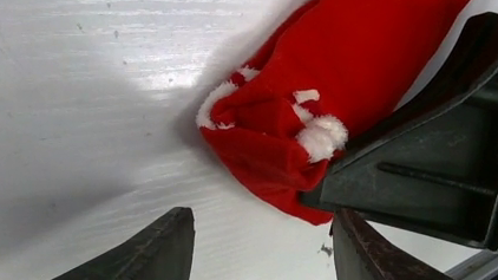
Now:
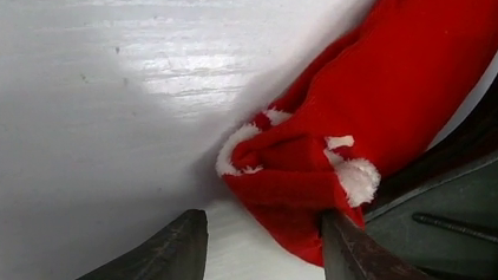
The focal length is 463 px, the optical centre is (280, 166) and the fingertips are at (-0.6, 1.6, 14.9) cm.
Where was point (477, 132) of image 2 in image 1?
[436, 90]
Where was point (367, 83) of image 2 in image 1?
[331, 45]
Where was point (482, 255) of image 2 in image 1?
[444, 200]
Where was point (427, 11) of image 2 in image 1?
out of view
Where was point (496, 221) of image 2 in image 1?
[456, 168]
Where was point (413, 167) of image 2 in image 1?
[380, 123]
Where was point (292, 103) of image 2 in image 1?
[262, 61]
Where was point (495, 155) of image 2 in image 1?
[446, 106]
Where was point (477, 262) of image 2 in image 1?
[441, 207]
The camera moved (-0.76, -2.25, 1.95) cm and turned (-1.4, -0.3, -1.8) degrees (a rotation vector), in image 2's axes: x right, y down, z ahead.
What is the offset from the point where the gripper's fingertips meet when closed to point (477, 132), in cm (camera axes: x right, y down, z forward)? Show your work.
In image 1: (436, 90)
Lens distortion: small
With the camera's turn undone = (436, 90) rotated by (1.4, 0.3, 1.8) degrees = (442, 83)
Shift in y = 83 - 132 = -49 px
Pixels from centre = 83 - 166 = -83 px
Depth = (focal length × move down - pixels from centre × move ahead) / shift = (463 × (-2.25) - (-83) × 1.95) / (-49) = (-1041.75 - (-161.85)) / (-49) = -879.9 / (-49) = 18.0 cm
Right of the camera = (x - centre x) × depth / focal length = (477 - 280) × 18.0 / 463 = 7.7 cm
Down from the camera = (y - centre y) × depth / focal length = (132 - 166) × 18.0 / 463 = -1.3 cm
From the fingertips = (right, down, depth) - fingertips = (7.7, -1.3, 18.0) - (-0.6, 1.6, 14.9) = (8.3, -2.9, 3.1) cm
Between the fingers? no
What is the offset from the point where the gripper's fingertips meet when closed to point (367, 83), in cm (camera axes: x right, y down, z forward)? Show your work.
In image 1: (331, 45)
Lens distortion: small
With the camera's turn undone = (331, 45) rotated by (1.4, 0.3, 1.8) degrees = (338, 34)
Shift in y = 34 - 83 = -49 px
Pixels from centre = 34 - 166 = -132 px
Depth = (focal length × move down - pixels from centre × move ahead) / shift = (463 × (-2.25) - (-132) × 1.95) / (-49) = (-1041.75 - (-257.4)) / (-49) = -784.35 / (-49) = 16.0 cm
Right of the camera = (x - centre x) × depth / focal length = (367 - 280) × 16.0 / 463 = 3.0 cm
Down from the camera = (y - centre y) × depth / focal length = (83 - 166) × 16.0 / 463 = -2.9 cm
From the fingertips = (right, down, depth) - fingertips = (3.0, -2.9, 16.0) - (-0.6, 1.6, 14.9) = (3.6, -4.5, 1.1) cm
Between the fingers? no
